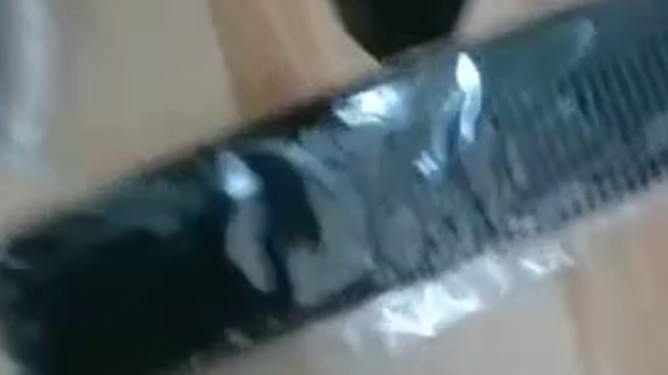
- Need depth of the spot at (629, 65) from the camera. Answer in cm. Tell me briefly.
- Depth: 12 cm.
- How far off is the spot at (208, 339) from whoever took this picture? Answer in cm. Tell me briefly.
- It's about 11 cm away.
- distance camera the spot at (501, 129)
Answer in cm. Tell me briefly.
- Looks like 12 cm.
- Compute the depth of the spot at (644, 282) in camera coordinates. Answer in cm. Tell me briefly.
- The depth is 12 cm.
